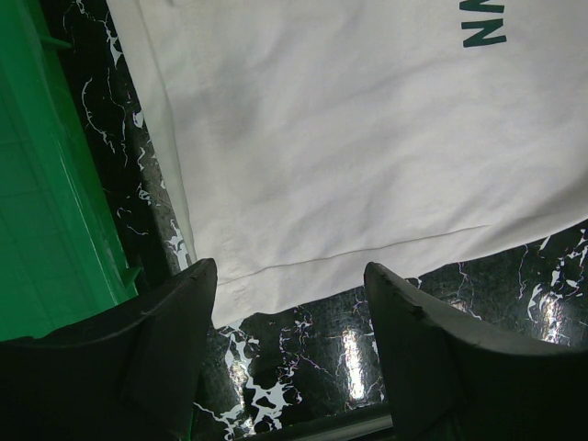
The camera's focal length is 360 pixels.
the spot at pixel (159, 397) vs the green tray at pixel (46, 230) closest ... spot at pixel (159, 397)
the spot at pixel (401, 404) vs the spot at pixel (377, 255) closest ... spot at pixel (401, 404)
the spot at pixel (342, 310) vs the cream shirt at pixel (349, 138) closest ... cream shirt at pixel (349, 138)
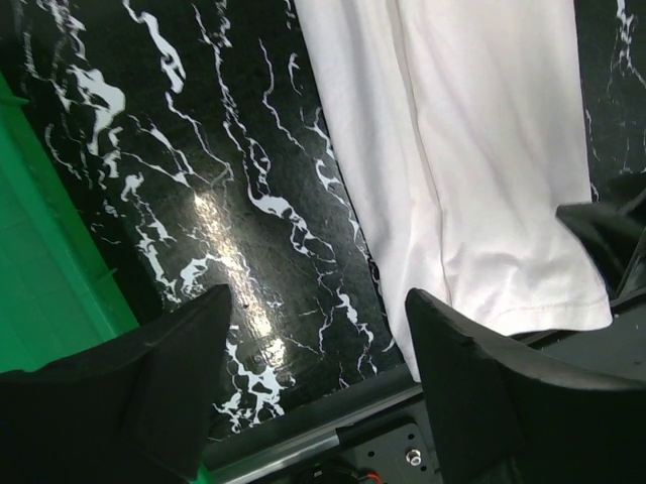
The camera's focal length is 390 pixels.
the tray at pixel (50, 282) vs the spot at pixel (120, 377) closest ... spot at pixel (120, 377)
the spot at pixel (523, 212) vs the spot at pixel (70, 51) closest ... spot at pixel (70, 51)
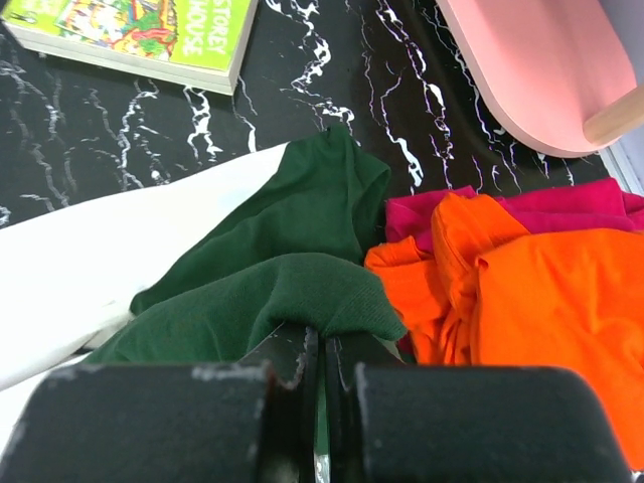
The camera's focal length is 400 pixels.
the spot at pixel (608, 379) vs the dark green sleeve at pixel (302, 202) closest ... spot at pixel (608, 379)
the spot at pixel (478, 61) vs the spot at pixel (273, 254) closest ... spot at pixel (273, 254)
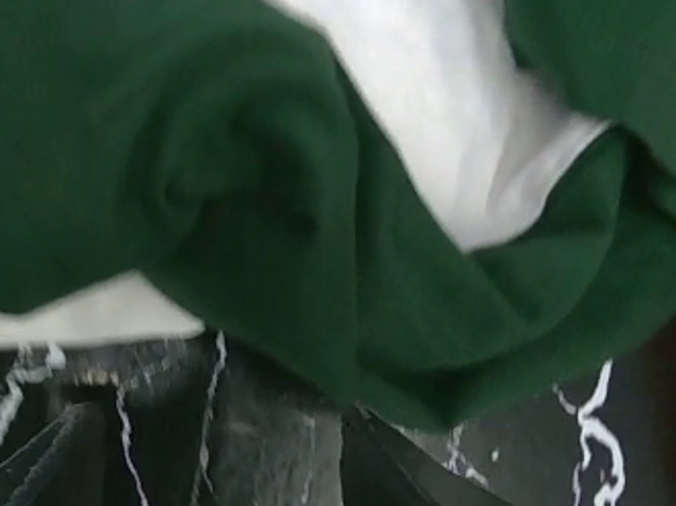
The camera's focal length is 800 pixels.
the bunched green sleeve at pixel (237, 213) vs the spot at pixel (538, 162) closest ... bunched green sleeve at pixel (237, 213)
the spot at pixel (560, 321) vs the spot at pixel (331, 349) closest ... spot at pixel (331, 349)
